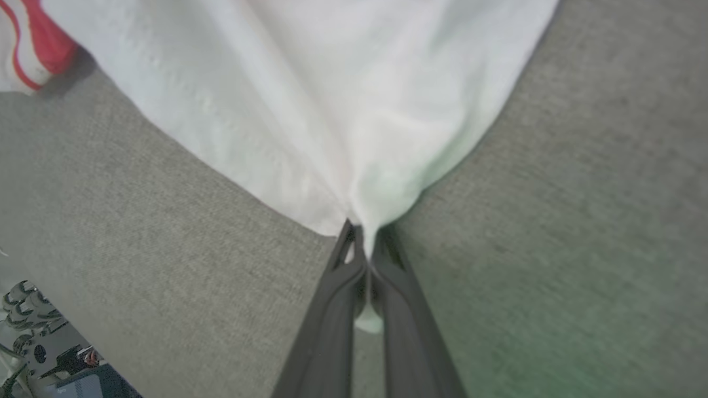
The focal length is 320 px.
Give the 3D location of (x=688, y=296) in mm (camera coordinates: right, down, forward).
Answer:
(75, 22, 66)

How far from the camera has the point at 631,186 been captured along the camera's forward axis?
2.68 inches

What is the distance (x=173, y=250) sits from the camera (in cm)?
10.7

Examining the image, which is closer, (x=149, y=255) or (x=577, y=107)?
(x=577, y=107)

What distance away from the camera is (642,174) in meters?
0.067

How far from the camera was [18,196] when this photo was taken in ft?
0.420

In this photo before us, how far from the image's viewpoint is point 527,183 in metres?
0.074

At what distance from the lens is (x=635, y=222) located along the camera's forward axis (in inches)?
2.69

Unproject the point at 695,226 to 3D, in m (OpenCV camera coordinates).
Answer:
(0.075, 0.006, 0.065)

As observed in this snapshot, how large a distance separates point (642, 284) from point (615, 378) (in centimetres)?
2.4

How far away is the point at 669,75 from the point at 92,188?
6.88 inches

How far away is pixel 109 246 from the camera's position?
0.116 metres

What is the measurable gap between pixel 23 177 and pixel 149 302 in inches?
2.91

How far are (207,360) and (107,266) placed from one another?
0.171 ft

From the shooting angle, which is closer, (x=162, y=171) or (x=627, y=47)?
(x=627, y=47)

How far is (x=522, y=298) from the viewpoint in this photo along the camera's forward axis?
76mm

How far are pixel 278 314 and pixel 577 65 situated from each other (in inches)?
4.00

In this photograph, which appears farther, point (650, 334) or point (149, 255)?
point (149, 255)

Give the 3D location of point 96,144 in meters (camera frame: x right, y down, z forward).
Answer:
(-0.093, -0.020, 0.116)

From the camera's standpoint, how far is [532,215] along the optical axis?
7.4 cm

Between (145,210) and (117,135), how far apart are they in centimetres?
3.0
